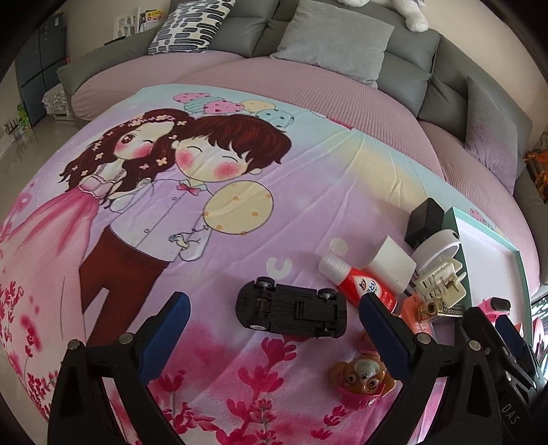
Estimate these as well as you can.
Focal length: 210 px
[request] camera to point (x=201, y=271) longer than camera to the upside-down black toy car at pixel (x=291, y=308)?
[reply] Yes
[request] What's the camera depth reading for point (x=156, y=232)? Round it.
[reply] 16 centimeters
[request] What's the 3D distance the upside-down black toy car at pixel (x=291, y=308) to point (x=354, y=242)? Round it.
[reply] 10 centimeters
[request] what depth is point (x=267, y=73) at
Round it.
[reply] 44 centimeters
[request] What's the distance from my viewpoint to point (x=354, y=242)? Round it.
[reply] 19 centimeters
